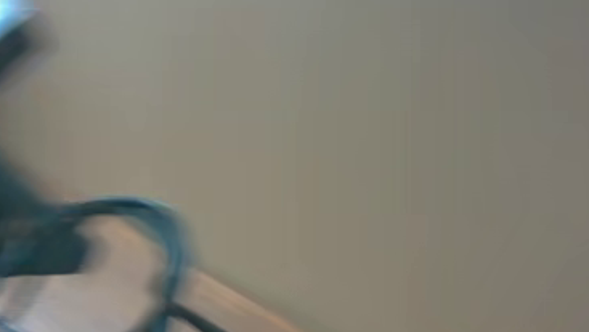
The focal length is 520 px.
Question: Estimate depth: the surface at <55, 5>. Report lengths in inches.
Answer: About 33.7 in

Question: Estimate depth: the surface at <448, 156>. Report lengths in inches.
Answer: About 24.1 in

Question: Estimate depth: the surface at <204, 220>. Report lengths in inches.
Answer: About 31.9 in

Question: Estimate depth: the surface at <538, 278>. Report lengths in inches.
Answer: About 23.4 in

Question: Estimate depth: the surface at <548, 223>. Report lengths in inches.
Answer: About 22.7 in

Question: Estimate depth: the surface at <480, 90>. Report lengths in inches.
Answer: About 22.8 in

